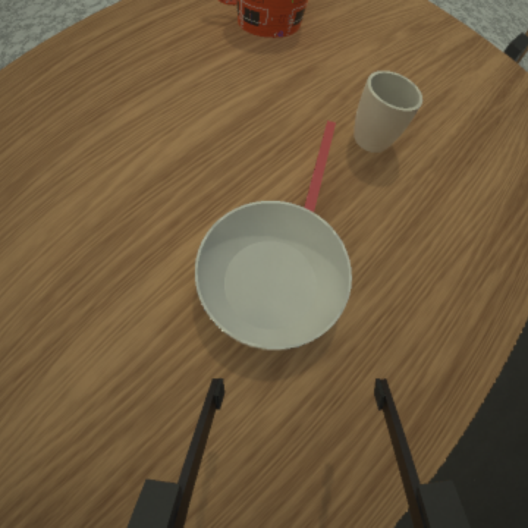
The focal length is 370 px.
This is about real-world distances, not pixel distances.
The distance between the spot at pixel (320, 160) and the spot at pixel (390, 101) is 0.100 metres.
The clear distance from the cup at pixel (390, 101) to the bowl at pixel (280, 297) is 0.111 metres.
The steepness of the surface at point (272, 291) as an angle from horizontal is 0°.
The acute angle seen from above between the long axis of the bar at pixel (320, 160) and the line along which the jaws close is 77°.
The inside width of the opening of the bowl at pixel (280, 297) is 0.110 metres.
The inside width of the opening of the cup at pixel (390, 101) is 0.048 metres.
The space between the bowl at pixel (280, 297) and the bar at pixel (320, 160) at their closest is 0.012 metres.
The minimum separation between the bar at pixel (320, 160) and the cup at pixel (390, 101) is 0.019 metres.
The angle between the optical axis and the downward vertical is 22°.
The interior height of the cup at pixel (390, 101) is 0.064 metres.
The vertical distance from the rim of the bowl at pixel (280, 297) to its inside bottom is 0.031 metres.
